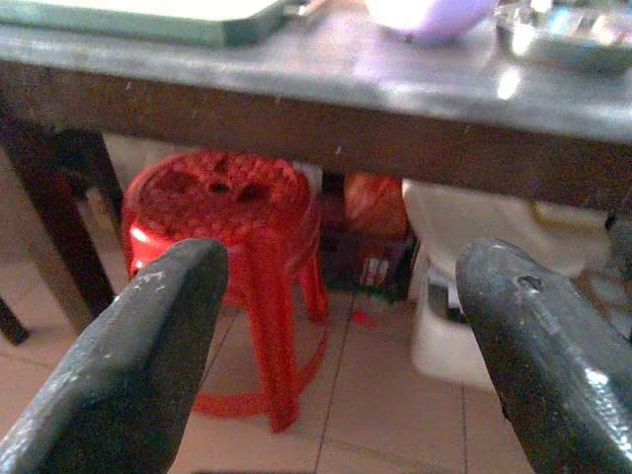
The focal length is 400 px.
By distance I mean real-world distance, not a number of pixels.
**Question:** distance between pixel (498,129) and pixel (306,254)?
**Answer:** 38.8 cm

**Question:** What distance is there between pixel (514,188) and pixel (423,232)?
**Answer:** 50.9 cm

**Question:** dist pixel (369,453) to pixel (386,96)?
**Answer:** 74.1 cm

**Question:** What's the z-distance of pixel (498,129) from the camera?
**Answer:** 29.2 cm

**Question:** what is distance of pixel (514,188) to the camera
**Answer:** 33.1 cm

**Question:** Let me know whether pixel (369,453) is farther from the camera than 200 cm.
**Answer:** no

